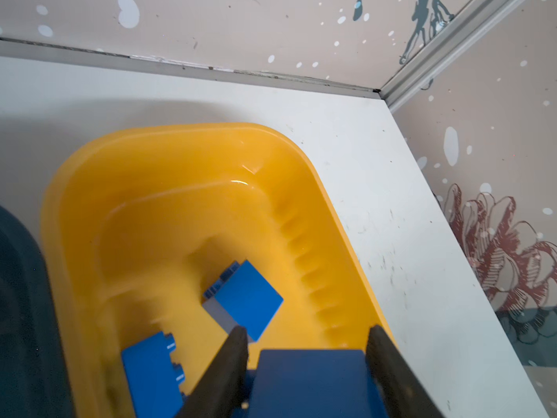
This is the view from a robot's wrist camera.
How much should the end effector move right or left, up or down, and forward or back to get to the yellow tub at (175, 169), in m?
0.091 to the left, 0.014 up and 0.113 forward
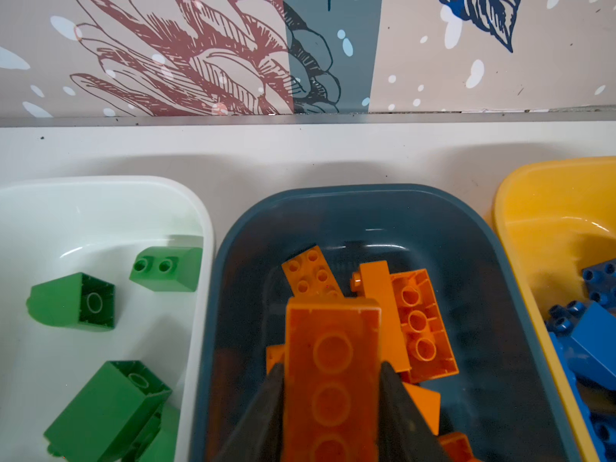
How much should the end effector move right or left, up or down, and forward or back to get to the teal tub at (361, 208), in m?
0.023 to the right, 0.018 up and 0.101 forward
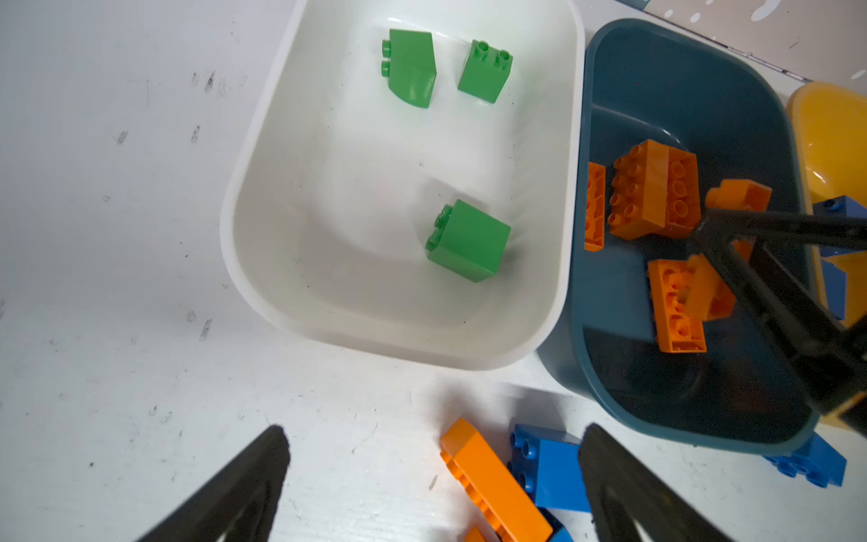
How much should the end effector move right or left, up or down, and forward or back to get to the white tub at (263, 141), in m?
0.077 to the left, 0.072 up and 0.091 forward
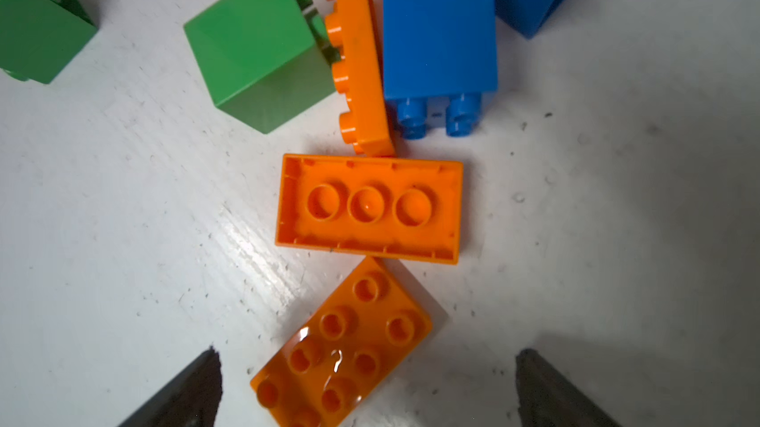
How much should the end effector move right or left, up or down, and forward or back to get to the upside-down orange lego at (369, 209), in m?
0.001 to the right, 0.034 up and 0.033 forward
